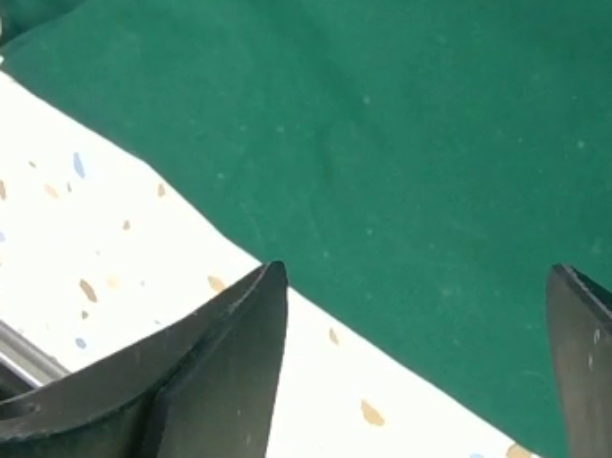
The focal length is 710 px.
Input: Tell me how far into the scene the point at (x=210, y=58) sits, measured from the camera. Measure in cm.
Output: ~28.7 centimeters
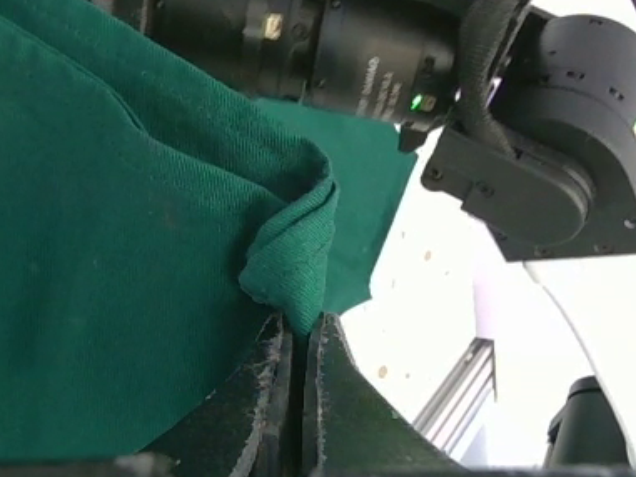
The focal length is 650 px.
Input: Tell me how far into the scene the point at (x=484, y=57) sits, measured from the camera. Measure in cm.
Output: ~19.2 centimeters
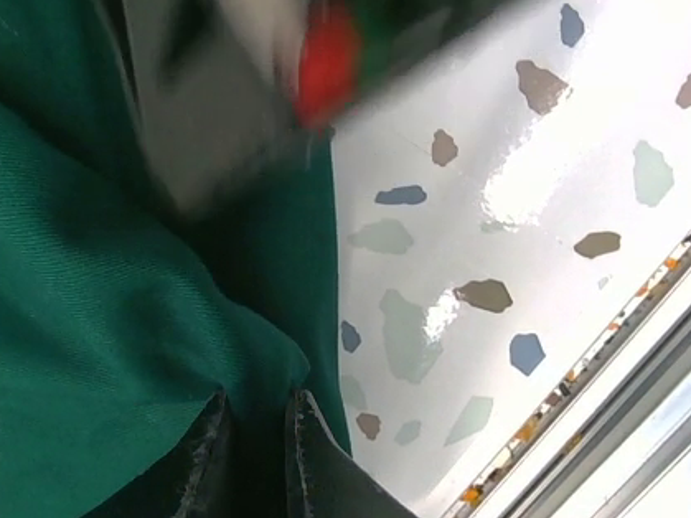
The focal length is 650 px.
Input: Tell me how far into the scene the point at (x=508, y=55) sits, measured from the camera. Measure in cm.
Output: ~20.0 centimeters
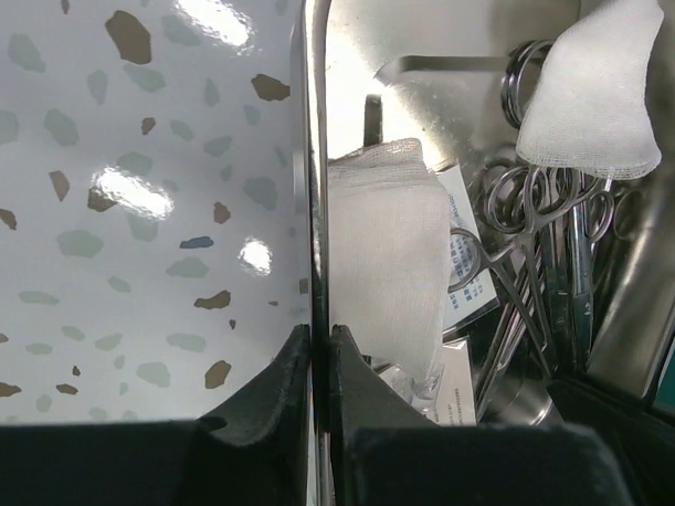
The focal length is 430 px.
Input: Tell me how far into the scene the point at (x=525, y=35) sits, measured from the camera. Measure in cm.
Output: ~19.3 centimeters
